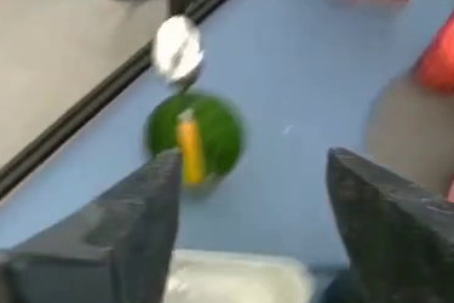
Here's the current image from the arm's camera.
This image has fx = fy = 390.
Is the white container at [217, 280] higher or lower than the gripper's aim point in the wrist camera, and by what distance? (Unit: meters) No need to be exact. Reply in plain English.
Should be 0.24 metres down.
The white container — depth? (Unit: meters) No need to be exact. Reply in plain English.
The depth is 0.37 metres.
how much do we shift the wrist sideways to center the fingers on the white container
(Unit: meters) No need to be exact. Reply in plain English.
It comes to 0.02 metres left.
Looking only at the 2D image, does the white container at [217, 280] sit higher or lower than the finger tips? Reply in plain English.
In the 2D image, the white container at [217, 280] appears lower than the finger tips.
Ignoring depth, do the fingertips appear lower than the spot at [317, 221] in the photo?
No.
